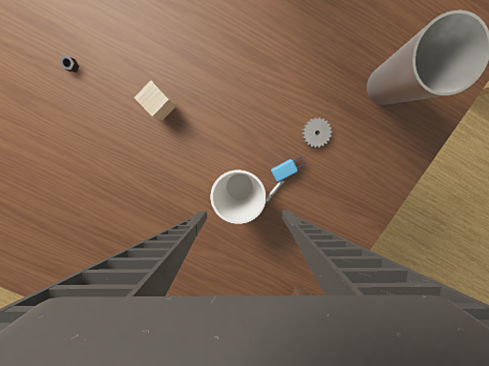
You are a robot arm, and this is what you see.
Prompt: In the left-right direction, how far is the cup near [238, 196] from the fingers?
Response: 1.1 centimeters to the left.

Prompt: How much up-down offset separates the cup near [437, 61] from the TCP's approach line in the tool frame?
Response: 18.1 centimeters up.

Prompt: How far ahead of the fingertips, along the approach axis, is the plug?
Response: Roughly 15.5 centimeters.

